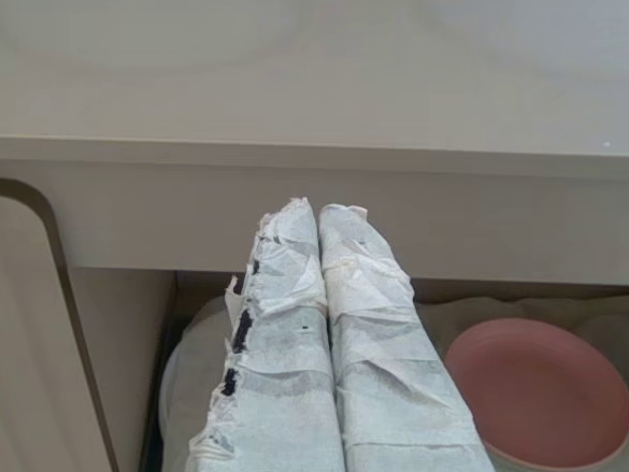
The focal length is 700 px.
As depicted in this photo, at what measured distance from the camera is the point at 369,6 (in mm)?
486

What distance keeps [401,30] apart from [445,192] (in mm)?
132

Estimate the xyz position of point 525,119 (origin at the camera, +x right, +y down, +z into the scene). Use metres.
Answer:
(0.113, -0.062, 0.393)

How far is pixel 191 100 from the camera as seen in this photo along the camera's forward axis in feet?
1.278

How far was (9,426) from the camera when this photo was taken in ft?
1.691

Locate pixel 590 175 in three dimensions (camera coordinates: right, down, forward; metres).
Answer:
(0.144, -0.031, 0.383)

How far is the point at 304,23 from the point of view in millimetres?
466

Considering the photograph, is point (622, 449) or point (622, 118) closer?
point (622, 118)

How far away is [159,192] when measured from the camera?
15.32 inches

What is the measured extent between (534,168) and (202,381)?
489 mm

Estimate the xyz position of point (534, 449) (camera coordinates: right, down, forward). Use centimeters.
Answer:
(21.9, 21.5, 71.0)

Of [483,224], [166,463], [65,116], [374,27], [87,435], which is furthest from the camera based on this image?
[166,463]

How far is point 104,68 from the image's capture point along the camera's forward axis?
411mm

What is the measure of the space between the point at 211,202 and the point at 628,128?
23.0 cm

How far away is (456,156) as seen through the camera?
37.2 centimetres

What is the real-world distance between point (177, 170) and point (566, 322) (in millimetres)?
607

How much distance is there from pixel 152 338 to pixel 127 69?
38.4 centimetres

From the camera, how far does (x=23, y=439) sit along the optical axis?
52.7 cm

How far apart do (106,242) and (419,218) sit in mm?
186

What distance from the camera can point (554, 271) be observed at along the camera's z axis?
1.439 ft

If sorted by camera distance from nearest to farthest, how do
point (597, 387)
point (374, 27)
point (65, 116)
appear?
1. point (65, 116)
2. point (374, 27)
3. point (597, 387)

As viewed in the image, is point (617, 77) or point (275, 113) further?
point (617, 77)

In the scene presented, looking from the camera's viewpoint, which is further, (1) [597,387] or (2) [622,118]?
(1) [597,387]
